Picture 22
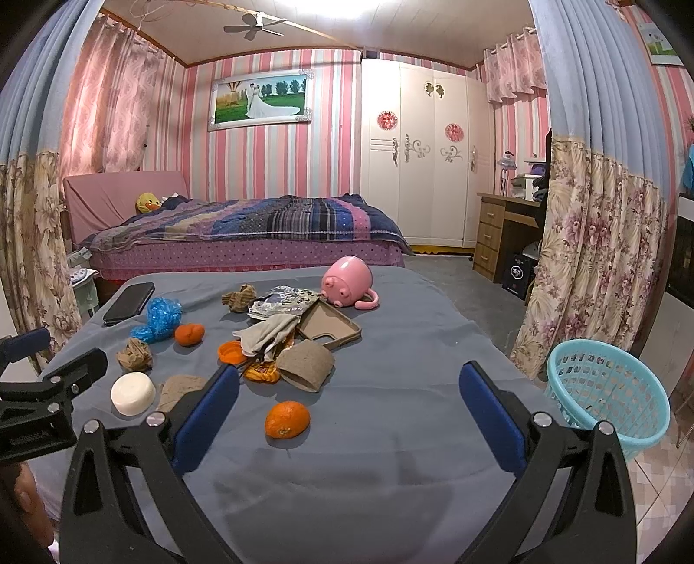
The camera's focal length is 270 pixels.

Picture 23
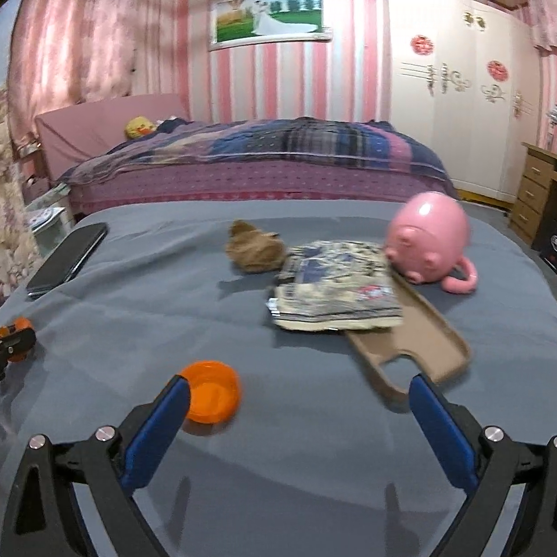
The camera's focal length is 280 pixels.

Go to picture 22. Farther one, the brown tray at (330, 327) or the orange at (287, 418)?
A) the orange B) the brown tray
B)

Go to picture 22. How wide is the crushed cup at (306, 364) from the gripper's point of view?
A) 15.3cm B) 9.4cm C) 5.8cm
C)

